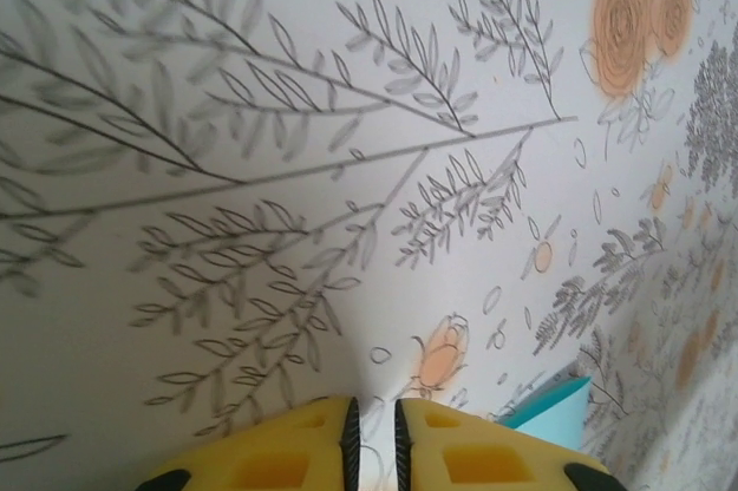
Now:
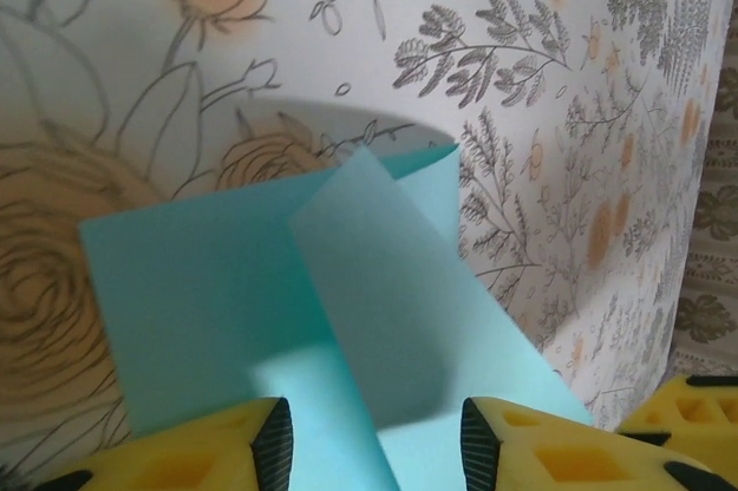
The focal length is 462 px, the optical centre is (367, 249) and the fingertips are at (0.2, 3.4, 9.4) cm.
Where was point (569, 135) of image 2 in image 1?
[663, 299]
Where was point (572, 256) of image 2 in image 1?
[662, 389]
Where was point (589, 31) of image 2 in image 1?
[684, 208]
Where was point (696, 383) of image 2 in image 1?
out of view
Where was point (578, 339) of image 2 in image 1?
[665, 451]
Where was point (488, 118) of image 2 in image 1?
[597, 331]
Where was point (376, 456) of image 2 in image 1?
out of view
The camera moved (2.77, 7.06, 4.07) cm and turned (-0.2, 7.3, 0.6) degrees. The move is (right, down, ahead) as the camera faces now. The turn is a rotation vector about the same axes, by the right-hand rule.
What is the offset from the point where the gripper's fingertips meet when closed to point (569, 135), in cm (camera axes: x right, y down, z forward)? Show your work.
Same point in image 1: (663, 299)
Lens distortion: small
Without the rotation = (663, 299) rotated by (0.2, -7.3, -0.6) degrees = (586, 291)
Disparity in y = 291 − 135 = 156 px
Pixels from centre = 291 − 249 = 42 px
Depth = (focal length × move down − pixels from centre × move ahead) ÷ disparity = (462 × 7.06 − 42 × 4.07) ÷ 156 = (3261.72 − 170.94) ÷ 156 = 3090.78 ÷ 156 = 19.8 cm
Right of the camera = (x − centre x) × depth ÷ focal length = (569 − 367) × 19.8 ÷ 462 = 8.7 cm
Down from the camera = (y − centre y) × depth ÷ focal length = (135 − 249) × 19.8 ÷ 462 = -4.9 cm
From the fingertips = (right, down, depth) − fingertips = (8.7, -4.9, 19.8) − (0.2, 3.4, 9.4) = (8.5, -8.3, 10.4) cm
Would closing now pinch that exact spot? no
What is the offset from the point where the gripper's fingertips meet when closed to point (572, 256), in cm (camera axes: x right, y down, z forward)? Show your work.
Same point in image 1: (662, 389)
Lens distortion: small
Without the rotation = (662, 389) rotated by (0.2, -7.3, -0.6) degrees = (586, 375)
Disparity in y = 375 − 256 = 119 px
Pixels from centre = 375 − 249 = 126 px
Depth = (focal length × move down − pixels from centre × move ahead) ÷ disparity = (462 × 7.06 − 126 × 4.07) ÷ 119 = (3261.72 − 512.82) ÷ 119 = 2748.9 ÷ 119 = 23.1 cm
Right of the camera = (x − centre x) × depth ÷ focal length = (572 − 367) × 23.1 ÷ 462 = 10.2 cm
Down from the camera = (y − centre y) × depth ÷ focal length = (256 − 249) × 23.1 ÷ 462 = 0.4 cm
From the fingertips = (right, down, depth) − fingertips = (10.2, 0.4, 23.1) − (0.2, 3.4, 9.4) = (10.0, -3.0, 13.7) cm
Would closing now pinch that exact spot? no
